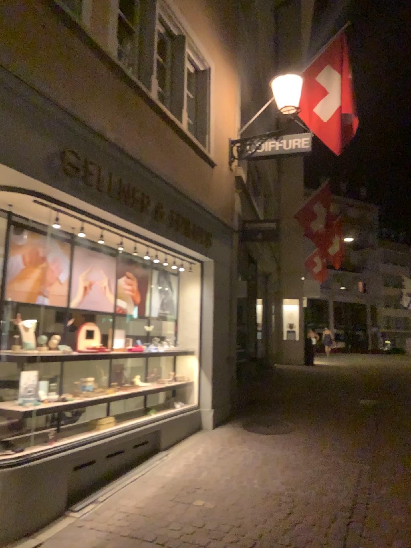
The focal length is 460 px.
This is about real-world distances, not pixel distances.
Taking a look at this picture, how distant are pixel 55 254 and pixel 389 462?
3.85 meters

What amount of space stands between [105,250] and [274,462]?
2.82 metres

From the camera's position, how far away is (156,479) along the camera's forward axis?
13.8ft

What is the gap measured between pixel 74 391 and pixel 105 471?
77cm

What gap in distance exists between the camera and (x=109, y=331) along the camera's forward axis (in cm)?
497

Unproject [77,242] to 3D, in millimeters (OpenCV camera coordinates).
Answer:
(-1274, -261, 4598)

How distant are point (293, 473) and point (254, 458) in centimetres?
51

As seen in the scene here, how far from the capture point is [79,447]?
382cm

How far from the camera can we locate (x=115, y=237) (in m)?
4.60

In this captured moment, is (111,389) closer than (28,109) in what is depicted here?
No

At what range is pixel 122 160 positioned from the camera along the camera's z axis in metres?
4.28

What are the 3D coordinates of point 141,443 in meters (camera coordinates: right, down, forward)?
(-0.66, 1.83, 4.81)

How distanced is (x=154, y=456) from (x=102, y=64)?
394 centimetres

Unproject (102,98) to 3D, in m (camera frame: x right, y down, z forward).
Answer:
(-0.91, -1.51, 4.11)

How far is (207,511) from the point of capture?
3.59 m

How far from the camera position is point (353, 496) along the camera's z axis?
3850 mm

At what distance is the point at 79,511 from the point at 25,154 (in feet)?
8.91

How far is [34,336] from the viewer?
3.84 meters

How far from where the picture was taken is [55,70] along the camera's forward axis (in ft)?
11.5
